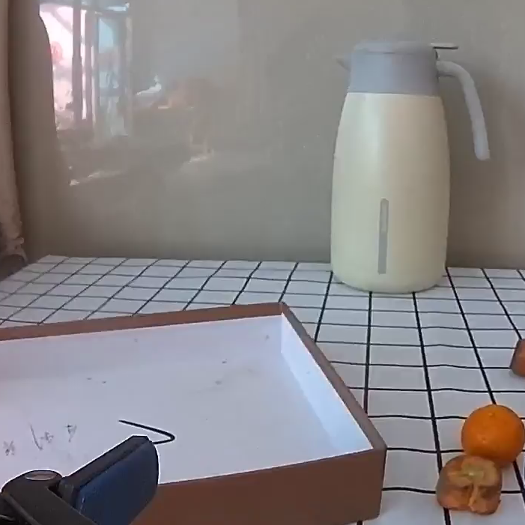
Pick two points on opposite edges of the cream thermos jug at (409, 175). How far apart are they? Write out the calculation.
Actual size ≈ 26.9 cm
Edge pixels: (401, 292), (420, 43)
Size in the image = √((420 - 401)² + (292 - 43)²) = 250 px
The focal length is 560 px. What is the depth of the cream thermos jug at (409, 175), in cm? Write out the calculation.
Distance from the camera = focal length × actual size / size in the image = 560 × 26.9 / 250 = 60.3 cm
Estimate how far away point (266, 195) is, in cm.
72.5
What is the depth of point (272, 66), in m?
0.67
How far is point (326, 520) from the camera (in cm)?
27.2
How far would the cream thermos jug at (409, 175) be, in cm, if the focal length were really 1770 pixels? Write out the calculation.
Distance from the camera = focal length × actual size / size in the image = 1770 × 26.9 / 250 = 190.5 cm
